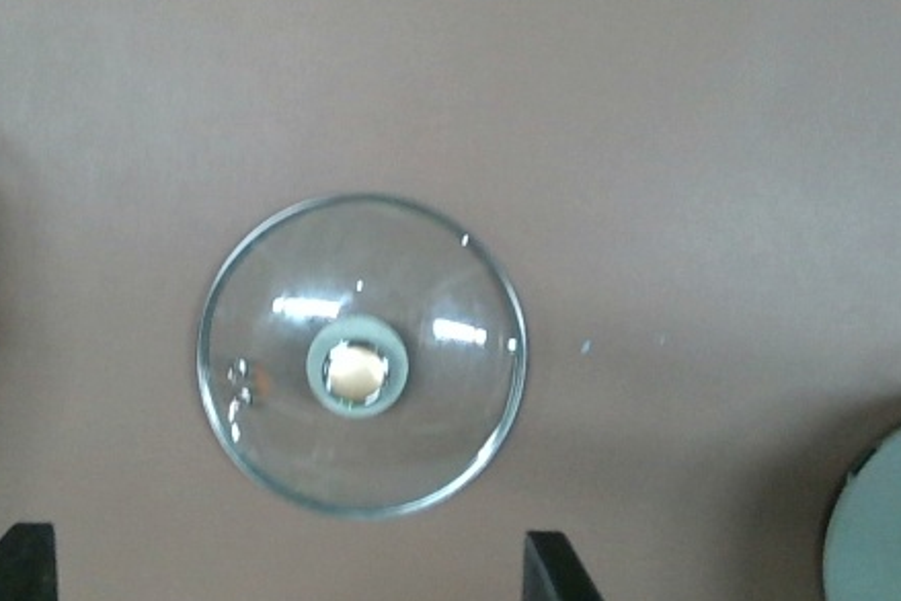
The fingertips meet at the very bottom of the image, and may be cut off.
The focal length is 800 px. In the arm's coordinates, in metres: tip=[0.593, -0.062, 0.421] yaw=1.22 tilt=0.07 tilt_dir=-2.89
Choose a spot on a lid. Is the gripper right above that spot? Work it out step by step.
Lid: at (364, 331)
Going straight down, the gripper lands at: (348, 347)
Offset right in the picture ≈ 0.010 m
Offset up in the picture ≈ 0.010 m
Picture right, in the arm's axes = (cos(yaw), sin(yaw)) = (cos(1.22), sin(1.22)) = (0.344, 0.939)
Picture up, in the arm's axes = (-sin(yaw), cos(yaw)) = (-0.939, 0.344)
Move = offset right · picture right + offset up · picture up = 0.010 · (0.344, 0.939) + 0.010 · (-0.939, 0.344) = (-0.006, 0.013) m
New position = tip + move = (0.593, -0.062) + (-0.006, 0.013) = (0.587, -0.049) m
Distance to move = √((-0.006)² + 0.013²) = 0.014 m
Lined up (within 0.02 m)? 0.014 < 0.02, so yes
